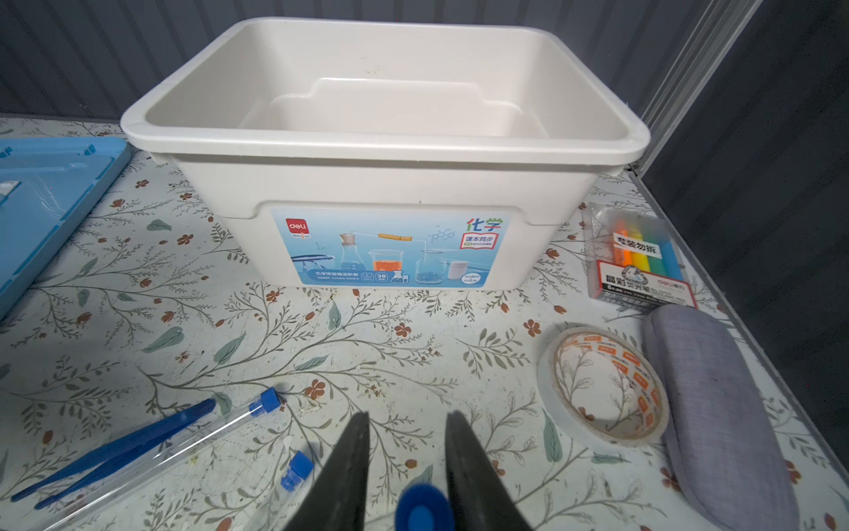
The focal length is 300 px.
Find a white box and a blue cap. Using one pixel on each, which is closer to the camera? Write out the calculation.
White box: pixel (467, 161), depth ≈ 17.4 cm
Blue cap: pixel (422, 513), depth ≈ 7.5 cm
Compare the depths: 7.5 < 17.4
Closer to the camera: blue cap
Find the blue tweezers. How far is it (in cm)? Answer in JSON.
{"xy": [116, 454], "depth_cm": 20.4}
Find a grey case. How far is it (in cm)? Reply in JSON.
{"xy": [726, 458], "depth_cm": 19.9}
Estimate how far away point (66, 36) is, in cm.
45.7
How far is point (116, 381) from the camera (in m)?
0.250
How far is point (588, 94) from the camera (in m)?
0.230
